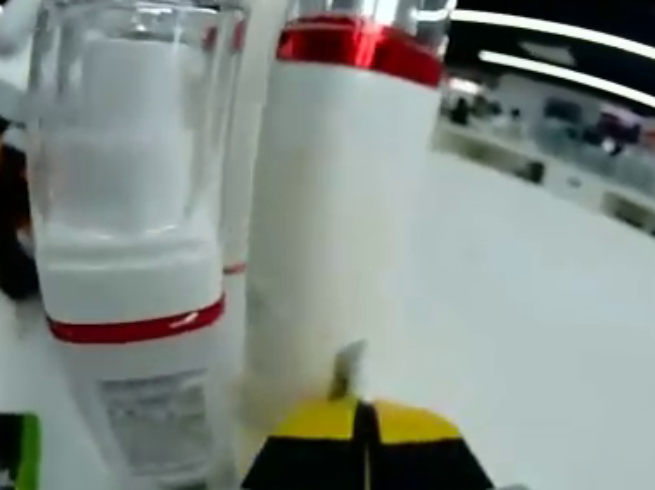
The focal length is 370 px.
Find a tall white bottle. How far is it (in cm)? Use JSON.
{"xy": [353, 99], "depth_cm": 8.0}
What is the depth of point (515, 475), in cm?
11.3
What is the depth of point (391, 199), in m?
0.092
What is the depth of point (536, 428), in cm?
13.7
